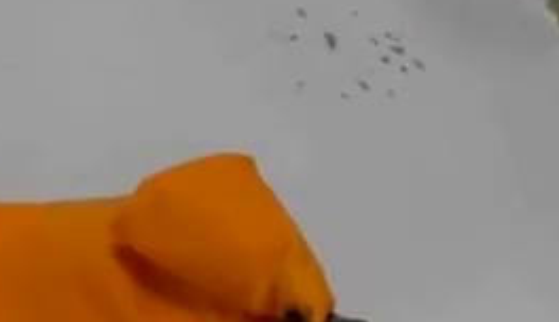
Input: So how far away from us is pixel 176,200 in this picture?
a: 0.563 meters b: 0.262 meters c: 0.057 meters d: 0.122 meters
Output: b
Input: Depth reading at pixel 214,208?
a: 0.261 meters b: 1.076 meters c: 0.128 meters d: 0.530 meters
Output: a
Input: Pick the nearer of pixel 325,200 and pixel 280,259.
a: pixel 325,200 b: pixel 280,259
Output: b
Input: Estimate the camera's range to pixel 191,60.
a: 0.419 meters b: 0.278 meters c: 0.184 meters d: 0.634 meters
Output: a
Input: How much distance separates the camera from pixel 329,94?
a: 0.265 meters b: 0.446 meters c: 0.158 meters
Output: b
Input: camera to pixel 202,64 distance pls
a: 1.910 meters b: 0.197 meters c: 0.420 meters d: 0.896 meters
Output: c
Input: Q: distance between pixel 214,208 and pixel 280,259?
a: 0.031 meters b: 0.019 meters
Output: a
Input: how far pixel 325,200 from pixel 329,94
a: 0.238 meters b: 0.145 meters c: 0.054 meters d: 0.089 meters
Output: d
